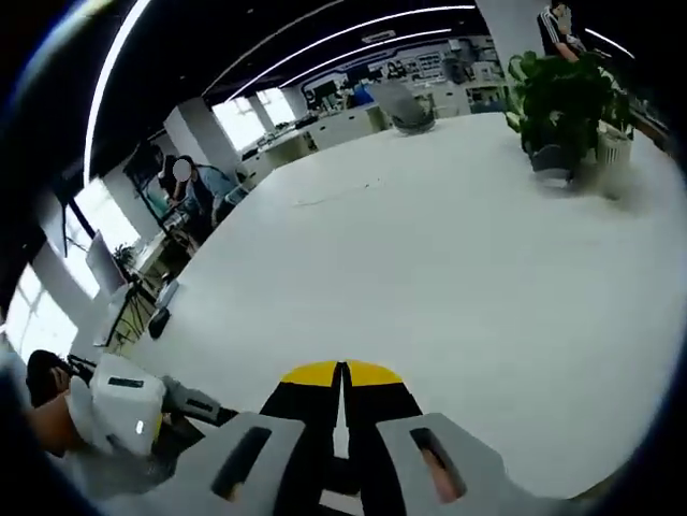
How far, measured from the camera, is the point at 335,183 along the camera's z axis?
2.057ft

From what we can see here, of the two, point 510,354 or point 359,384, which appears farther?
point 510,354

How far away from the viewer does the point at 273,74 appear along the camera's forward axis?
146.16 inches

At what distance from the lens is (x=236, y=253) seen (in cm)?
56.9

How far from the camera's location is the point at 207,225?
1962 mm

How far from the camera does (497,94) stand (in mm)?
1747

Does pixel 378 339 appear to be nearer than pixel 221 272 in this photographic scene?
Yes

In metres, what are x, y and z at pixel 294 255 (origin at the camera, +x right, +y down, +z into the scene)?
(-0.093, -0.006, 0.438)

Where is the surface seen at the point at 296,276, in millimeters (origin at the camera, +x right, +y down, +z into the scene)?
(-78, 32, 383)

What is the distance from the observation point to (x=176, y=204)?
152.7 centimetres

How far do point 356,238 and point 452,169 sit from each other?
0.28 meters

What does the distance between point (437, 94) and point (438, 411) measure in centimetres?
255.1

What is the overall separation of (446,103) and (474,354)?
2.48 metres

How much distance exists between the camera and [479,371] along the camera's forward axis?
16.5 centimetres

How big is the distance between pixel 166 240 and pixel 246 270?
199.4 centimetres

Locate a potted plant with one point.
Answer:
(564,97)

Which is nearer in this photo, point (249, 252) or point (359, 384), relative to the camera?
point (359, 384)

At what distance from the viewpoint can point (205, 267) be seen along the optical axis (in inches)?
24.03
